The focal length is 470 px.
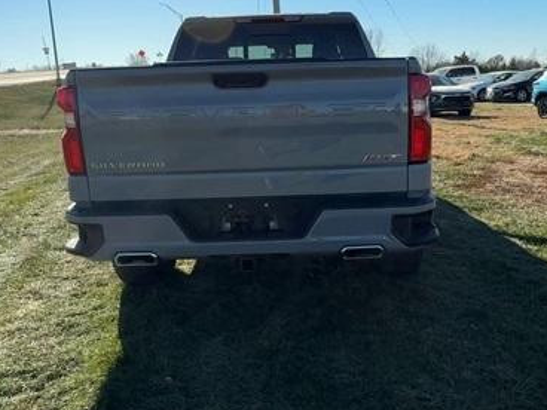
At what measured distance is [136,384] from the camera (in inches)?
106

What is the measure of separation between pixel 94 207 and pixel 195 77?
94 cm

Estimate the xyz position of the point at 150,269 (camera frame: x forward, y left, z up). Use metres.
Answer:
(3.71, 0.96, -0.50)

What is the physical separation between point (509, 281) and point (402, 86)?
211 centimetres

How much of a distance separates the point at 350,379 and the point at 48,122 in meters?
21.0

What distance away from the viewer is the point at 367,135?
8.57ft

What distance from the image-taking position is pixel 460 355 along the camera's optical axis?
2.95 m

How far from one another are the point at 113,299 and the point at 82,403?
117 centimetres

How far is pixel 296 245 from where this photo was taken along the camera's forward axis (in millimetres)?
2683

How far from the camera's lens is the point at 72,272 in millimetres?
4192

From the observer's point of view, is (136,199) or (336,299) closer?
(136,199)

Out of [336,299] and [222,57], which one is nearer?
[336,299]

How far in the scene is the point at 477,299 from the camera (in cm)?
359

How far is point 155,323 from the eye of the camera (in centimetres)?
329

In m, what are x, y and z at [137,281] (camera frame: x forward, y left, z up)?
(3.72, 1.06, -0.59)

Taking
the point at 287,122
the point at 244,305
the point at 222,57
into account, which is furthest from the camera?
the point at 222,57

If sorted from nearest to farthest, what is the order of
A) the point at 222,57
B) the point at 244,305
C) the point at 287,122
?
the point at 287,122 → the point at 244,305 → the point at 222,57

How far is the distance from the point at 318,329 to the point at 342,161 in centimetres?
120

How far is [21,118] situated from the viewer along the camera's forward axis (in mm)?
21842

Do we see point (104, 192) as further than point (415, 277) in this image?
No

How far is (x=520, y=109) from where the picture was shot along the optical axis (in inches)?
753

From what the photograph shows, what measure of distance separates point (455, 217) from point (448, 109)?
40.2 ft

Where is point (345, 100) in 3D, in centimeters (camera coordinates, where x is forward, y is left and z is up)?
(256, -39, 57)
